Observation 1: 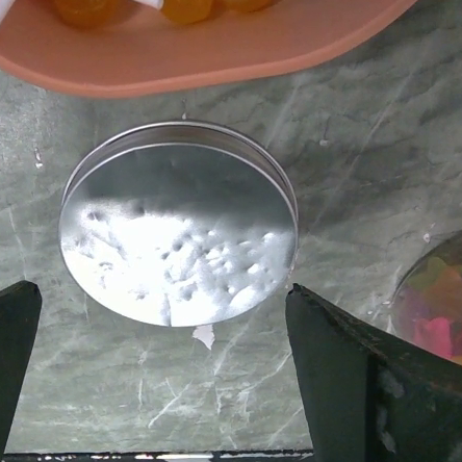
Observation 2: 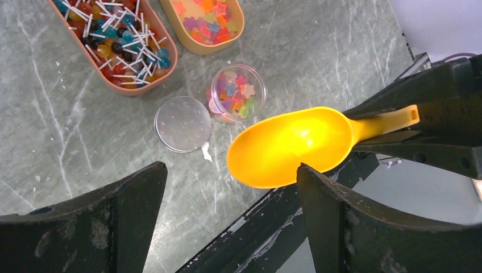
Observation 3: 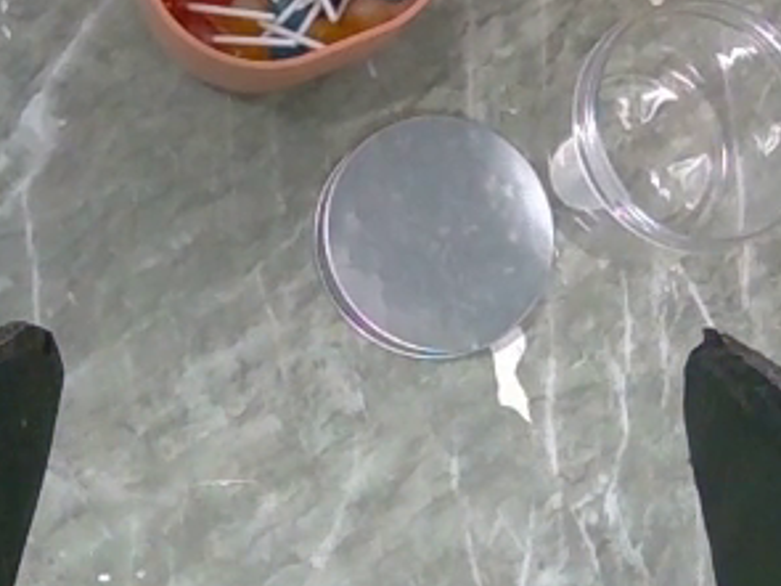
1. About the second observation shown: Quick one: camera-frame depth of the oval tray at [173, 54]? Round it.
About 33 cm.
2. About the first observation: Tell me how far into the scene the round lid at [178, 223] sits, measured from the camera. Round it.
About 15 cm.
